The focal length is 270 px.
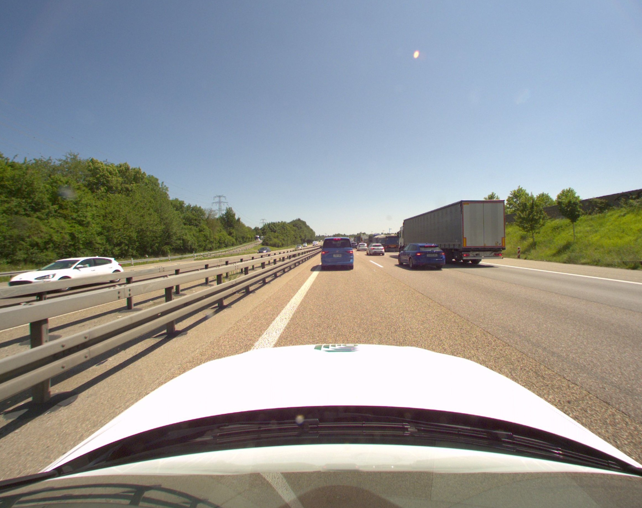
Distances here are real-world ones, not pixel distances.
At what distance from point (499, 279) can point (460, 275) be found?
1736mm

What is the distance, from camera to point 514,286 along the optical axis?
28.5ft

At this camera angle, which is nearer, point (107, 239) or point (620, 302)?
point (620, 302)

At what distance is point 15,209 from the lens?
31351mm

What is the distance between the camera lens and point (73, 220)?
120 ft

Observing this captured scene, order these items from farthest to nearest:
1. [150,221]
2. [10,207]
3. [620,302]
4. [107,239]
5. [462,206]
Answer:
[150,221] > [107,239] > [10,207] > [462,206] > [620,302]

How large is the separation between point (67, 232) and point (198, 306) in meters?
38.9

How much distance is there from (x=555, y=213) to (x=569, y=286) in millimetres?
30844

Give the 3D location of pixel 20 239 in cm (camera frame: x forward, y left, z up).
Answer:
(2927, 3095, 155)

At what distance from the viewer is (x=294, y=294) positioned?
832 centimetres

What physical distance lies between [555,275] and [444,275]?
15.1ft

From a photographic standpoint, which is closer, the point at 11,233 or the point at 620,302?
the point at 620,302

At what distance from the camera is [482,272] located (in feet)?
42.6

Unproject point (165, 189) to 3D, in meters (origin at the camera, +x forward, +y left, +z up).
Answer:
(62.86, 35.35, 14.78)

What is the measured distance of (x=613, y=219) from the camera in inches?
855

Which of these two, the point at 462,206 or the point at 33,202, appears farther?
the point at 33,202

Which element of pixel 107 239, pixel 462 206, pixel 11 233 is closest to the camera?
pixel 462 206

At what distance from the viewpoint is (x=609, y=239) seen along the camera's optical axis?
62.6 ft

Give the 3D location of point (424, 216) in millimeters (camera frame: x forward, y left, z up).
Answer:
(22219, -8822, 3102)

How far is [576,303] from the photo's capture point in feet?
20.5

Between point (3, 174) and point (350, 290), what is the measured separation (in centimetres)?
4375

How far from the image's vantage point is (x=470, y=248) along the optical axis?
15.4 metres

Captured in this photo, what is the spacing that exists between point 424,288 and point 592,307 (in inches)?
155
